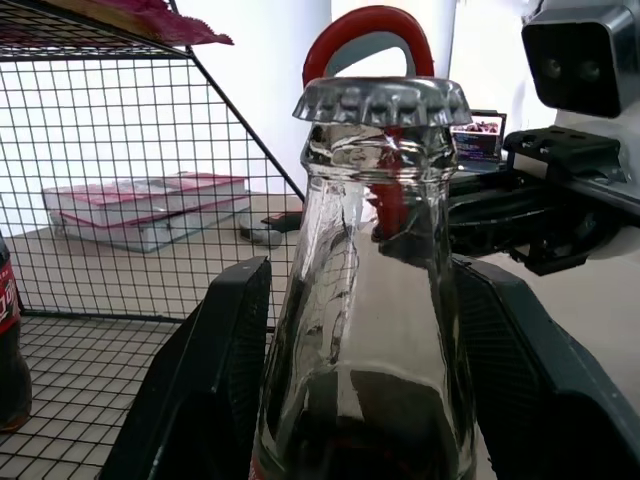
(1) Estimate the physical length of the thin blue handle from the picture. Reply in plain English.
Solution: There isn't a thin blue handle in this view.
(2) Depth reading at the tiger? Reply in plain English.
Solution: No tiger in view, so I can't say.
